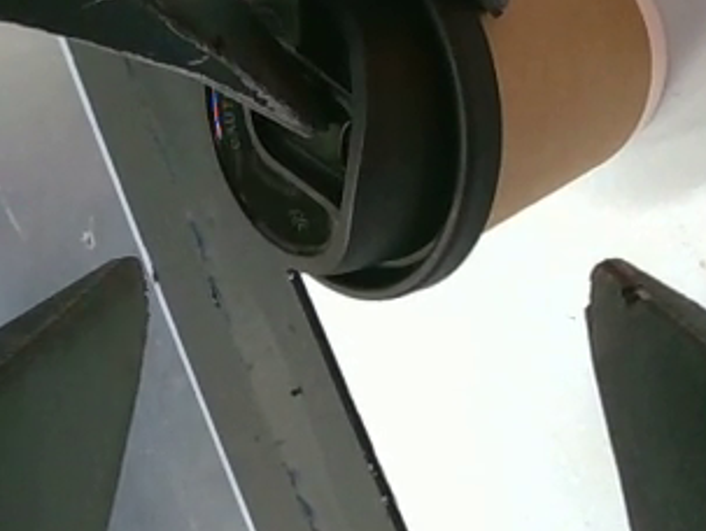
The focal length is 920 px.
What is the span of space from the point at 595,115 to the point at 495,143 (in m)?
0.046

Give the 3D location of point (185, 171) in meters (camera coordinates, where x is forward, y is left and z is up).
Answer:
(0.443, 0.081, 0.046)

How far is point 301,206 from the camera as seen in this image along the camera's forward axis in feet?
0.657

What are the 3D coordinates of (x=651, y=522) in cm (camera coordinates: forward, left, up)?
(12.1, -3.9, -3.3)

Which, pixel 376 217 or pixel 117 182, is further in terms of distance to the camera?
pixel 117 182

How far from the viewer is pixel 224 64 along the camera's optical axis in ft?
0.521

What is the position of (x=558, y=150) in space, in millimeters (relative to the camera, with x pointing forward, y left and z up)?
(207, -47, 27)

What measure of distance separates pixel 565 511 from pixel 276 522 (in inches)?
7.58

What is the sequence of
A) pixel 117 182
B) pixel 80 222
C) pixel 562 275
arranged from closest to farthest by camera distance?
1. pixel 562 275
2. pixel 117 182
3. pixel 80 222

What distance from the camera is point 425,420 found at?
0.357 m

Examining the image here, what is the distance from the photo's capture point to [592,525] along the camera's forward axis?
0.304 metres

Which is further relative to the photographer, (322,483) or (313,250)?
(322,483)

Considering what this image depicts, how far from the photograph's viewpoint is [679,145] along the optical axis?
0.241m

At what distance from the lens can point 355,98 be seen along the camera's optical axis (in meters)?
0.172

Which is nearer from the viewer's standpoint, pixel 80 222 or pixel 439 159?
pixel 439 159

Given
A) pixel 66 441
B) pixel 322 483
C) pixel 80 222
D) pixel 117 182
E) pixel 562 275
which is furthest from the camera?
pixel 80 222

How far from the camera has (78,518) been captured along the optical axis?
119mm

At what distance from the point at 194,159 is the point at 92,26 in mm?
294

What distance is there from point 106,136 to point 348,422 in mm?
220

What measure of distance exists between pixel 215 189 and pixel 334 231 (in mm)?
247

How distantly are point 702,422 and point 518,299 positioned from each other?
0.664 ft

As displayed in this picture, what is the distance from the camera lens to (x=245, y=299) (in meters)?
0.430

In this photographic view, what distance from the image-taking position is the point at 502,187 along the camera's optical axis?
192mm
